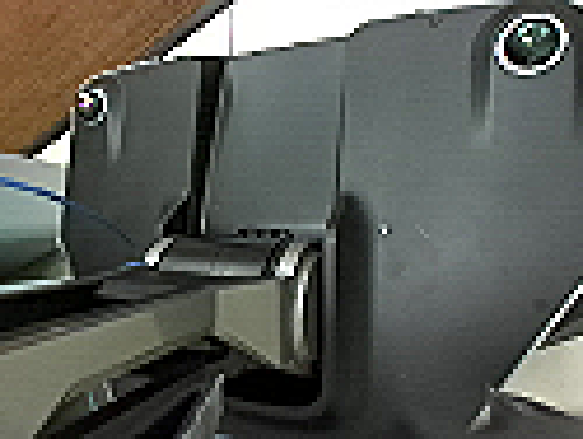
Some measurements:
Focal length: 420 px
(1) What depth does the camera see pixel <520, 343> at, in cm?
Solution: It's 35.4 centimeters away.
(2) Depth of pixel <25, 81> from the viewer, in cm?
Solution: Maybe 101.1 centimeters.
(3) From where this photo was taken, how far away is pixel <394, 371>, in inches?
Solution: Close to 15.0 inches.
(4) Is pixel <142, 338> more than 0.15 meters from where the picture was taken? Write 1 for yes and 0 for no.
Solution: 1
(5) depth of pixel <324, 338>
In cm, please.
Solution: Approximately 37.7 centimeters.
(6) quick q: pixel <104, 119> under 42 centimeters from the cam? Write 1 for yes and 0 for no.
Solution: 0
